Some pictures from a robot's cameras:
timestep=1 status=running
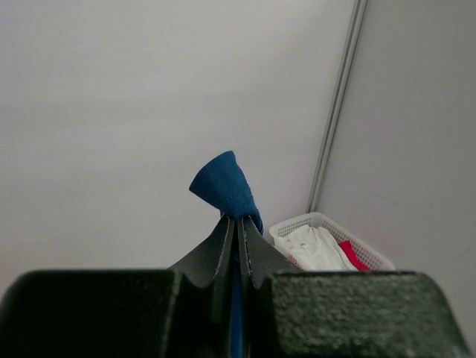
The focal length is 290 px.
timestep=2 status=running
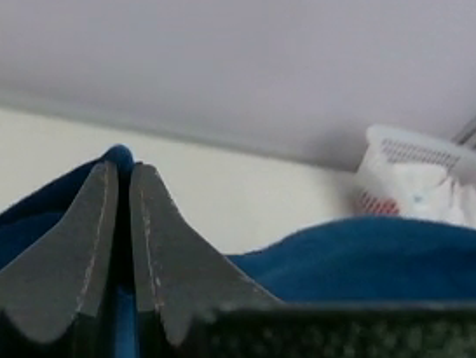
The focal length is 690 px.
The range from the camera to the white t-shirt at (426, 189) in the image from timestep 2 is 109cm.
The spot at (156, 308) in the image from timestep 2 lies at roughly 7cm from the camera.
